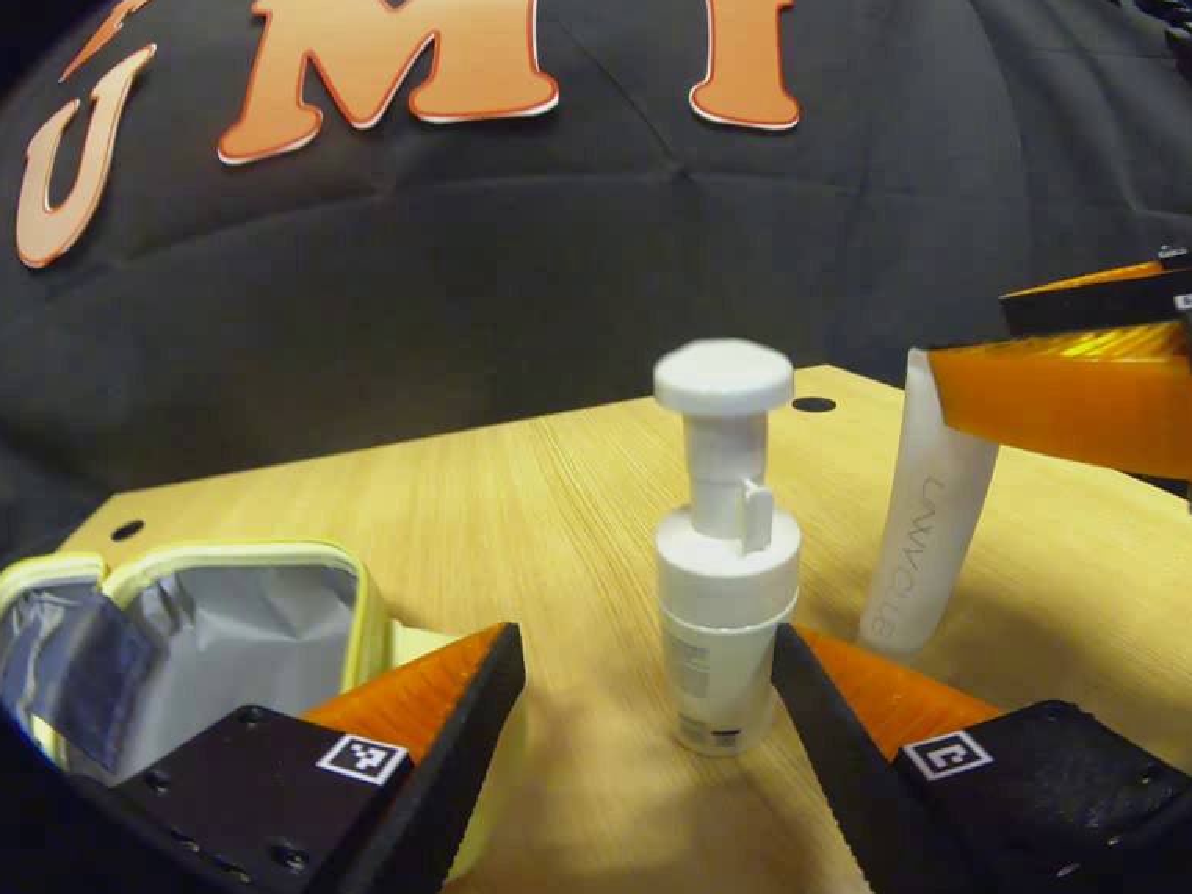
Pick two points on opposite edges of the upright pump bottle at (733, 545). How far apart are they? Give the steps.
Physical size ≈ 3.9 cm
Edge pixels: (657, 547), (799, 545)
Size in pixels = √((799 − 657)² + (547 − 545)²) = 142 px
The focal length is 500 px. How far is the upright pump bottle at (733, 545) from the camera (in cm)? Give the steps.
Distance from the camera = focal length × physical size ÷ size in pixels = 500 × 3.9 ÷ 142 = 13.7 cm
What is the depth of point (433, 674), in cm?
10.5
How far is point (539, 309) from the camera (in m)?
0.570
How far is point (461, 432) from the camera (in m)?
0.604
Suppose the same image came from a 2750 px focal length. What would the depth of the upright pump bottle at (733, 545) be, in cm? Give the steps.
Distance from the camera = focal length × physical size ÷ size in pixels = 2750 × 3.9 ÷ 142 = 75.5 cm
